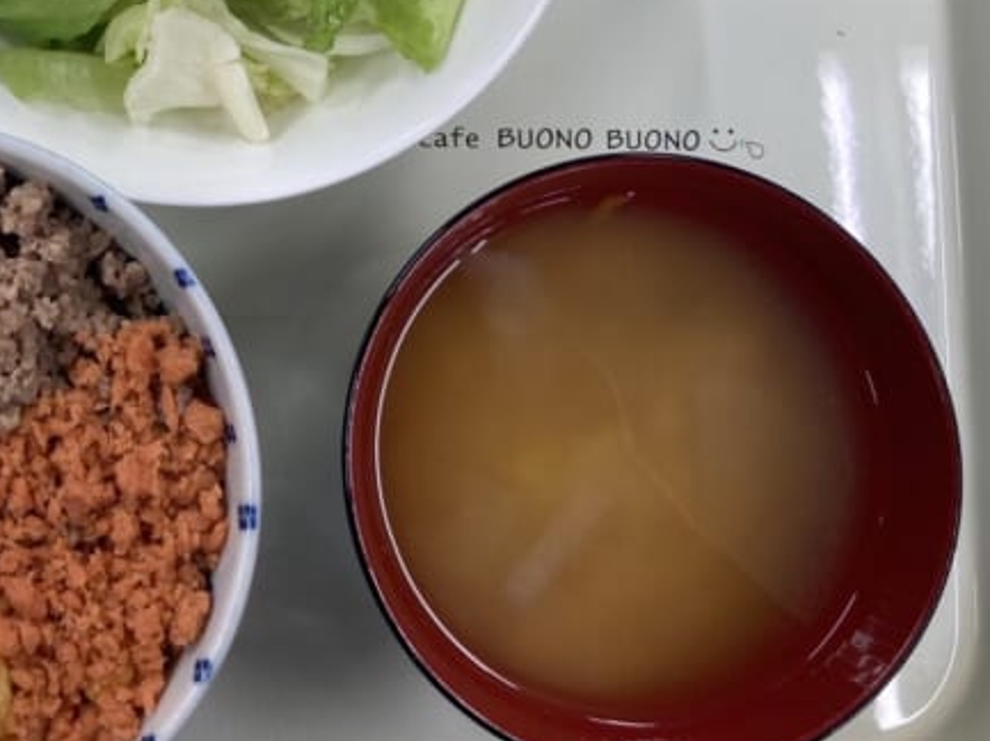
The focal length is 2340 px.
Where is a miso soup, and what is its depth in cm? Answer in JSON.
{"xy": [618, 458], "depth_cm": 43.7}
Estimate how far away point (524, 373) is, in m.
0.439
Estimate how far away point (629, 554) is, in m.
0.437
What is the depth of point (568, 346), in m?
0.439
